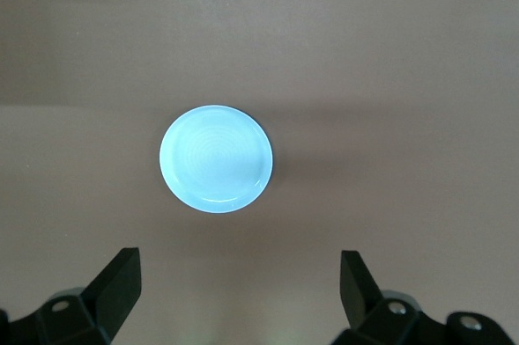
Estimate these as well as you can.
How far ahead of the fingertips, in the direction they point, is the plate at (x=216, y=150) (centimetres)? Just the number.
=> 40.9
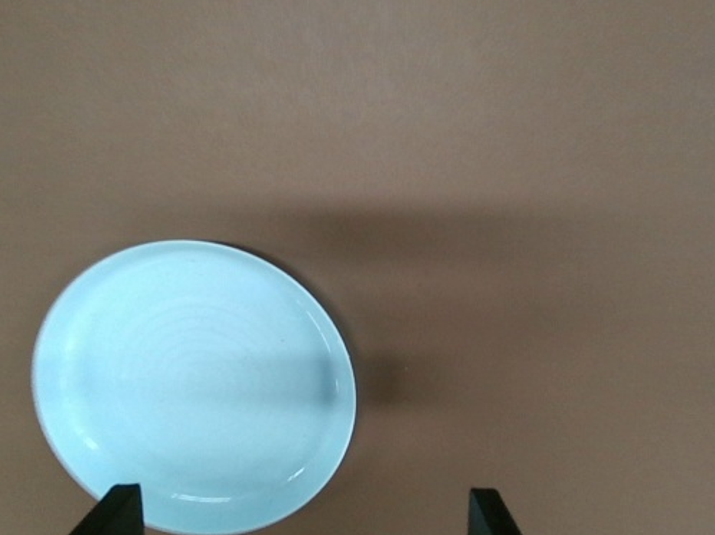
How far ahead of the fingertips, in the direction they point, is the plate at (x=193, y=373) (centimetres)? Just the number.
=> 16.8
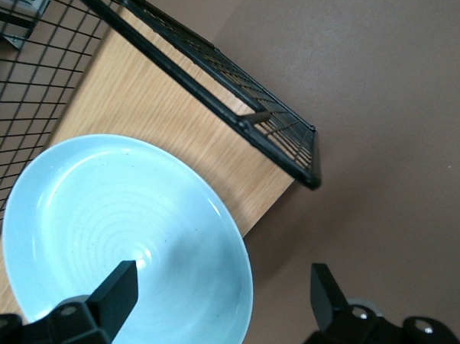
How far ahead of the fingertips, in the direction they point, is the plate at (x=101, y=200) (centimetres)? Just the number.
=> 4.7
